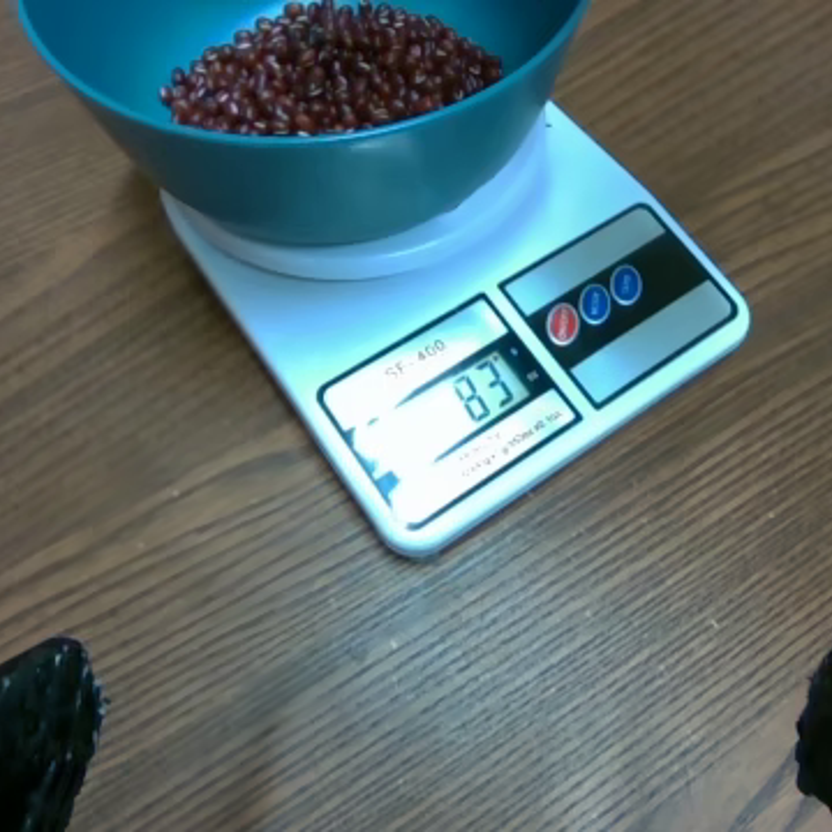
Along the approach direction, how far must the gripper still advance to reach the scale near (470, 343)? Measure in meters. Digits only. 0.164
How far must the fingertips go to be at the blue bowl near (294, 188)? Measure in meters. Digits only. 0.141
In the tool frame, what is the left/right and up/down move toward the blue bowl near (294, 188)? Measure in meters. left by 0.043, up by 0.040
